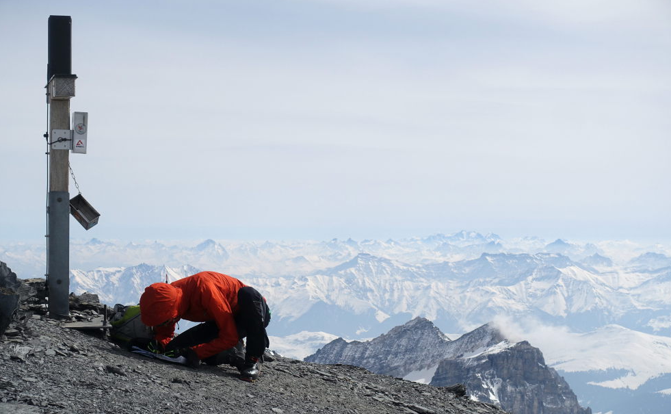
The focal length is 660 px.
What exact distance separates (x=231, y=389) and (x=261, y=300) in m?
1.85

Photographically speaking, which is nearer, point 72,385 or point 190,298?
point 72,385

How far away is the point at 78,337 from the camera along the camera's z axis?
38.5 ft

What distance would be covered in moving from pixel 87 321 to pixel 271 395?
4.18m

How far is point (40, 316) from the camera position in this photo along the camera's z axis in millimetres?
12577

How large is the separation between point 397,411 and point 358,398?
2.65ft

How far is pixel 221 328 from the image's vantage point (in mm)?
11907

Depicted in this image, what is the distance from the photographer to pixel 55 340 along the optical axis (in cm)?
1096

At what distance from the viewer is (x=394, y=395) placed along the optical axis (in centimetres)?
1410

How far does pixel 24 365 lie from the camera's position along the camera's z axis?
31.7ft

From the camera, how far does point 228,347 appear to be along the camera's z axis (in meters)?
12.1

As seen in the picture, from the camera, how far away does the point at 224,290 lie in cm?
1216

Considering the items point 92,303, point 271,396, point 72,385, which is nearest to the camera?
point 72,385

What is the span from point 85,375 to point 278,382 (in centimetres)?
393

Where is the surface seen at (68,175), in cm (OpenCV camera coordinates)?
(-514, -60, 1265)

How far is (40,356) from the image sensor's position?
10.1 meters

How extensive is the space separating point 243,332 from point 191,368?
113 centimetres

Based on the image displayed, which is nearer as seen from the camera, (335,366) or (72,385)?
(72,385)

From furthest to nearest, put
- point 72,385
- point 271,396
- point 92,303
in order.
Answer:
point 92,303 → point 271,396 → point 72,385

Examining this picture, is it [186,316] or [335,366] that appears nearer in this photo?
[186,316]

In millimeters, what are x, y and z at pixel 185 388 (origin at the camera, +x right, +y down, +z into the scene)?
(-2375, 2874, 10421)

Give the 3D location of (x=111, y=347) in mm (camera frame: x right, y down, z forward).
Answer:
(-4041, 2534, 11874)

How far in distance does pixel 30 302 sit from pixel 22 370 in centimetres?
385
